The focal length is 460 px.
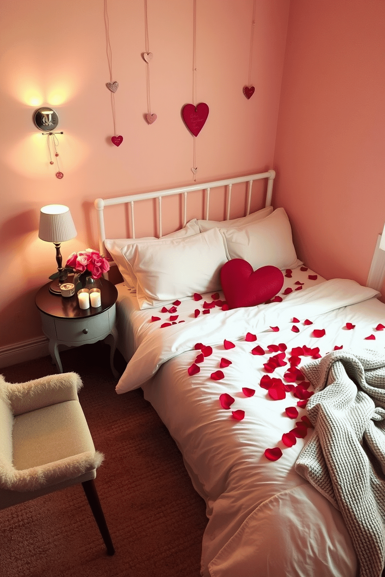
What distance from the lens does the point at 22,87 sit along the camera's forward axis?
2.23 m

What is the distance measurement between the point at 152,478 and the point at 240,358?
69cm

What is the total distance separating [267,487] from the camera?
1539 millimetres

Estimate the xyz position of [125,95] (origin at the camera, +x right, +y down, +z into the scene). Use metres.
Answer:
(-0.36, -1.04, 2.47)

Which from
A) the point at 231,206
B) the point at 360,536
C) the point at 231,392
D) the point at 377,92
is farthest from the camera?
the point at 231,206

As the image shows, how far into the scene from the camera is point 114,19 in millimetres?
2303

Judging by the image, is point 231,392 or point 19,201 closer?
point 231,392

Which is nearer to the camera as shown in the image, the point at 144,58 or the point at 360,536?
the point at 360,536

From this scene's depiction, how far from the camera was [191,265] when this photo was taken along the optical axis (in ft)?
8.48

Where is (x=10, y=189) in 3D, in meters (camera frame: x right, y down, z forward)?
(-0.94, -0.52, 2.38)

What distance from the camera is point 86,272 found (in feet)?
8.32

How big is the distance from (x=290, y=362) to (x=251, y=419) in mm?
403

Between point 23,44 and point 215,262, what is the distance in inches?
57.2

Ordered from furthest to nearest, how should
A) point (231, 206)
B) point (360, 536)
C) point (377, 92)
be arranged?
point (231, 206)
point (377, 92)
point (360, 536)

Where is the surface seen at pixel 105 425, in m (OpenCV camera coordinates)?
(-0.45, 0.71, 2.38)

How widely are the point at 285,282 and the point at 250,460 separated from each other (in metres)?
1.39

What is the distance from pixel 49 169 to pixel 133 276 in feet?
2.40

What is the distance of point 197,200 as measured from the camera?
2.94 m

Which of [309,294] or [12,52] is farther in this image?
[309,294]

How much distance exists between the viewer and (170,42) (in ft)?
8.11

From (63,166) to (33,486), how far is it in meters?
1.63

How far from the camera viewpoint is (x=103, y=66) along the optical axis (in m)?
2.37

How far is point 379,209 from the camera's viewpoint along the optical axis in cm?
246
